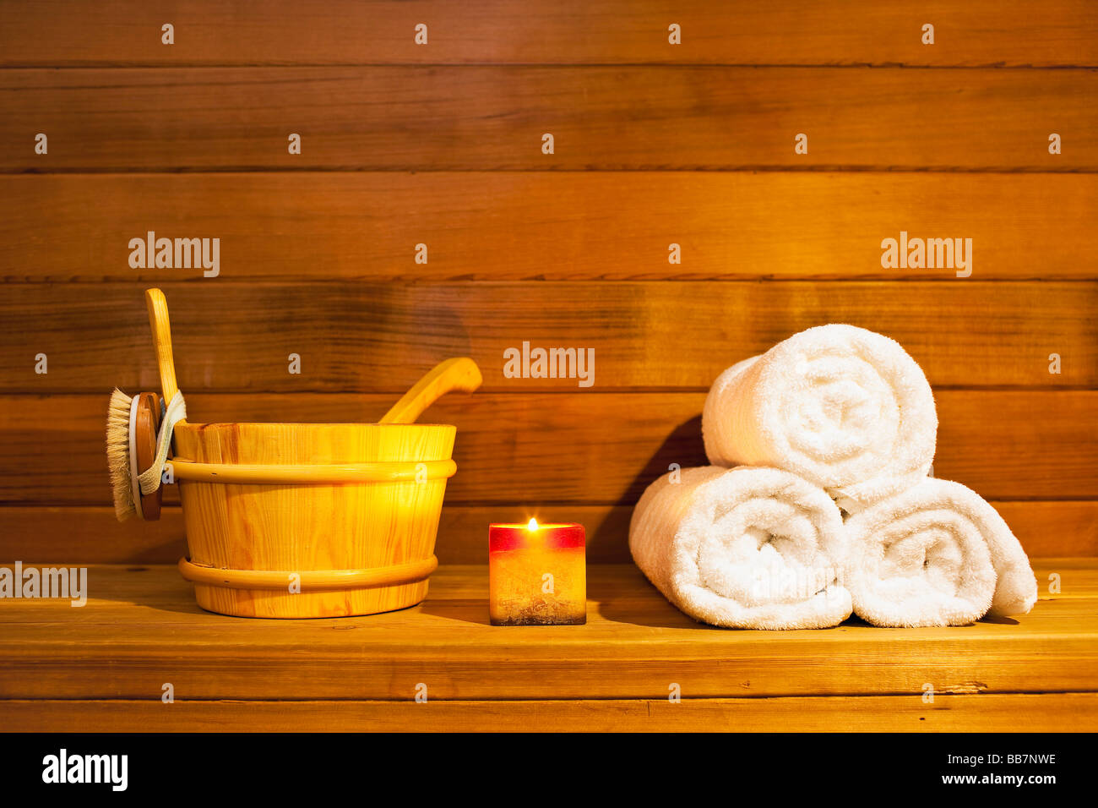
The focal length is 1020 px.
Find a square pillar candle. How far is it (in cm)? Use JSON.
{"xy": [537, 574], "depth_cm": 84.6}
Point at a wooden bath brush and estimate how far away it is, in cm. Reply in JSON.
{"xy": [144, 428], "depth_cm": 89.2}
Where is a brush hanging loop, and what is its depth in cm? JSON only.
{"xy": [163, 444], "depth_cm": 90.2}
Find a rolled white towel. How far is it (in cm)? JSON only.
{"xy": [827, 415], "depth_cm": 84.4}
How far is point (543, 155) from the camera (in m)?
1.150
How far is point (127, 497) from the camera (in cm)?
91.2
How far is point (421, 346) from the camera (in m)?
1.140
